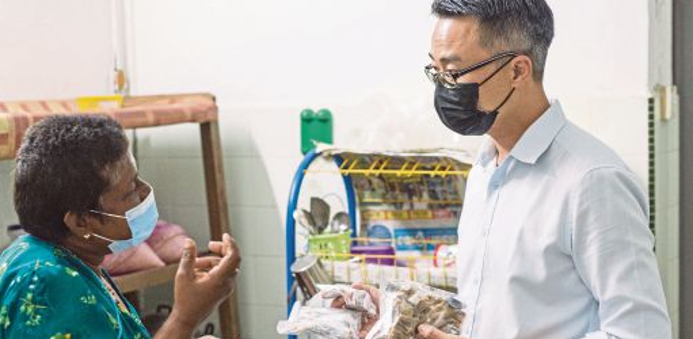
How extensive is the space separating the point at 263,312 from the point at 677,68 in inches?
68.1

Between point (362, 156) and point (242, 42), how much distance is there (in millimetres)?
824

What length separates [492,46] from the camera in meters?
1.90

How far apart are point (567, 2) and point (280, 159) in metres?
1.15

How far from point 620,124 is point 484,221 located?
1317 mm

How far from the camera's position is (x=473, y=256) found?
6.45ft

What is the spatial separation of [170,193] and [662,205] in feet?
5.90

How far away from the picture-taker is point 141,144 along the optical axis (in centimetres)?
394

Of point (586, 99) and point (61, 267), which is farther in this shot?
point (586, 99)

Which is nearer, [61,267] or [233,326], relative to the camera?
[61,267]

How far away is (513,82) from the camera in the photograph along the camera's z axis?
1.91m

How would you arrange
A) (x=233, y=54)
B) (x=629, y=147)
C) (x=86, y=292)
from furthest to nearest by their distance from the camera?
1. (x=233, y=54)
2. (x=629, y=147)
3. (x=86, y=292)

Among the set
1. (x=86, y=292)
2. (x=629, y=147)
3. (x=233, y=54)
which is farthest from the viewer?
(x=233, y=54)

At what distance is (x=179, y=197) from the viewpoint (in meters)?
3.89

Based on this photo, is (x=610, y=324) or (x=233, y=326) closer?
(x=610, y=324)

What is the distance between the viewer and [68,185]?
1.71 meters

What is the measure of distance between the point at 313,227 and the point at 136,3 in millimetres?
1208

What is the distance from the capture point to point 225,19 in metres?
3.73

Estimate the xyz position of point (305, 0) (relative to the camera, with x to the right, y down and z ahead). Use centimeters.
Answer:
(-14, -59, 359)

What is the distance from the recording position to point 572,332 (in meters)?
1.83

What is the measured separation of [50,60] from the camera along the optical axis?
361cm

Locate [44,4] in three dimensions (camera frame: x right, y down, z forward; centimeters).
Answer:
(-107, -58, 359)

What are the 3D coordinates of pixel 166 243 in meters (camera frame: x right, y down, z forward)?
(-0.62, 0.25, 3.49)
